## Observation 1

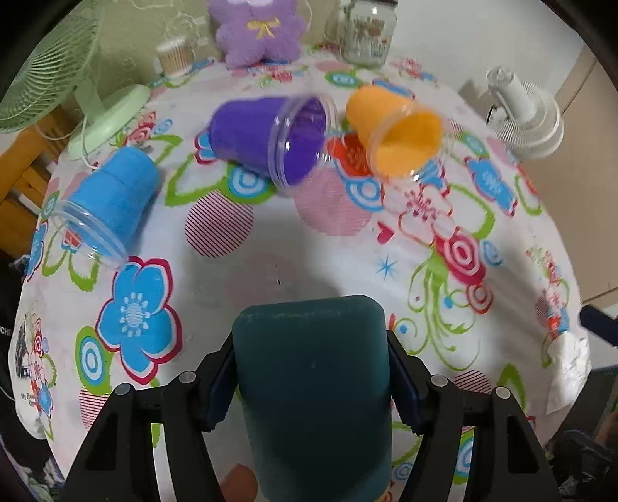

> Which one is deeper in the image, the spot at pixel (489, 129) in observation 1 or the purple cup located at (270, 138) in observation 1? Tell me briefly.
the spot at pixel (489, 129) in observation 1
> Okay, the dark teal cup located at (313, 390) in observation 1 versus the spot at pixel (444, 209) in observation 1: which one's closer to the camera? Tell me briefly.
the dark teal cup located at (313, 390) in observation 1
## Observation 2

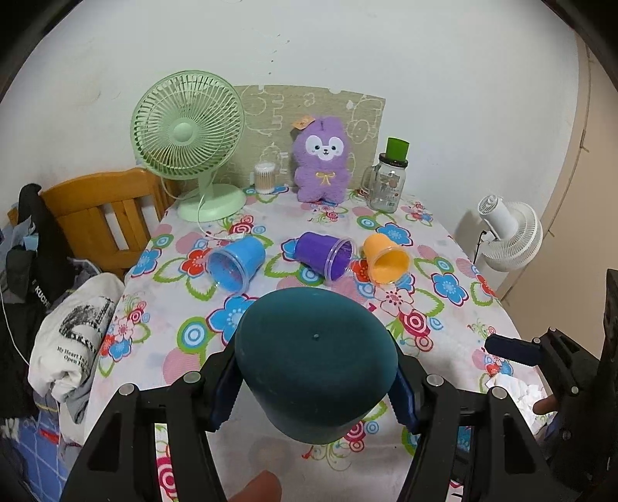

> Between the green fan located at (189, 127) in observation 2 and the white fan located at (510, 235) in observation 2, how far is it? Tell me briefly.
It's about 961 millimetres.
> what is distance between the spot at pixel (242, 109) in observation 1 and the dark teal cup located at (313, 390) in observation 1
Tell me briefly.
They're about 166 millimetres apart.
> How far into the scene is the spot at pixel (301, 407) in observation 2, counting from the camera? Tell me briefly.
About 66 millimetres from the camera.
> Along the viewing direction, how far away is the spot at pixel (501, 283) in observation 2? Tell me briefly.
1118 millimetres from the camera.
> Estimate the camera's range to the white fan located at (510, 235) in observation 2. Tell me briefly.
613 millimetres, roughly.
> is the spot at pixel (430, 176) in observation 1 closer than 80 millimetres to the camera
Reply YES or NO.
NO
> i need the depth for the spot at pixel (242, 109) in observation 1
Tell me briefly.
Maybe 129 millimetres.
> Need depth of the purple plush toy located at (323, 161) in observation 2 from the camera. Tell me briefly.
It's roughly 515 millimetres from the lens.
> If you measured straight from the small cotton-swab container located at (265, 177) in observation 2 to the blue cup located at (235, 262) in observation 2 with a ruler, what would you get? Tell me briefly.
roughly 349 millimetres
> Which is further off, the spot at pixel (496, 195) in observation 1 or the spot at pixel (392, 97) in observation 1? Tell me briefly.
That would be the spot at pixel (496, 195) in observation 1.
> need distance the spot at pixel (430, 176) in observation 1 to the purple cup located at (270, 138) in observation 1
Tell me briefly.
Just about 156 millimetres.
